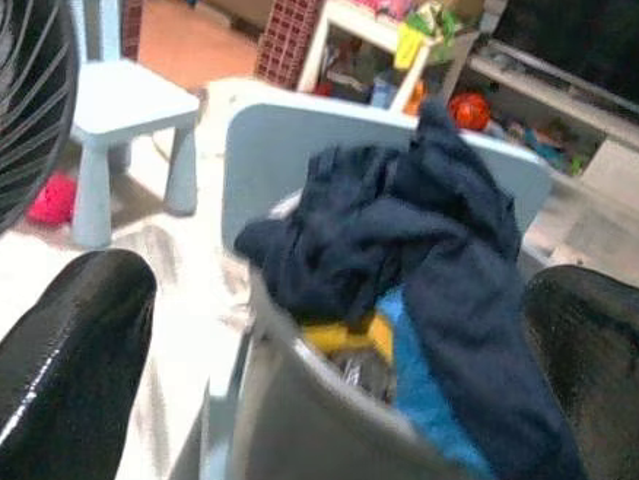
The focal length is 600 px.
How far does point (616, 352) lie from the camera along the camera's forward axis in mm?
77

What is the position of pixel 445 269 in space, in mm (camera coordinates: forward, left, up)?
(407, -86, -20)

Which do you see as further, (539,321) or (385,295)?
(385,295)

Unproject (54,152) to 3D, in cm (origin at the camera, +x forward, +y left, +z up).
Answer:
(32.4, 14.8, 4.9)

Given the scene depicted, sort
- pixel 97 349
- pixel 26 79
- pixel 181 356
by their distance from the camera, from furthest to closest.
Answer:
1. pixel 181 356
2. pixel 26 79
3. pixel 97 349

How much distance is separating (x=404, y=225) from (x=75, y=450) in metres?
0.374

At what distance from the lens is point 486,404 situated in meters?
0.340

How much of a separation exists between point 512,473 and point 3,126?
338 mm

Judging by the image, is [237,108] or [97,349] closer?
[97,349]

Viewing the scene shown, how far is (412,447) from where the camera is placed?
348 millimetres

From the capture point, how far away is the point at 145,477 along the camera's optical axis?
88.1 centimetres

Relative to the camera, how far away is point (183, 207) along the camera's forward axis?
1.384 meters

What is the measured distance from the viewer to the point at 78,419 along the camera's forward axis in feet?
0.227

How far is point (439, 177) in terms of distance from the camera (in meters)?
0.499

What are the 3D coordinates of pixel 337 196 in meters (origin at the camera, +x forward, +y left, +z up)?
(0.505, -0.015, 0.037)

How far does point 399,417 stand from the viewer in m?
0.352

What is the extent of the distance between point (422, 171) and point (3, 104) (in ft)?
1.041

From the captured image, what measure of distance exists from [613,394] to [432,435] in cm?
28.3

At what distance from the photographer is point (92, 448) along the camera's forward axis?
75mm

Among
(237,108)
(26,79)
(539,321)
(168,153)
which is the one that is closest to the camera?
(539,321)

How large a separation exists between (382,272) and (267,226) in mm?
92

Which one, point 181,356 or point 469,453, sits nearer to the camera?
point 469,453
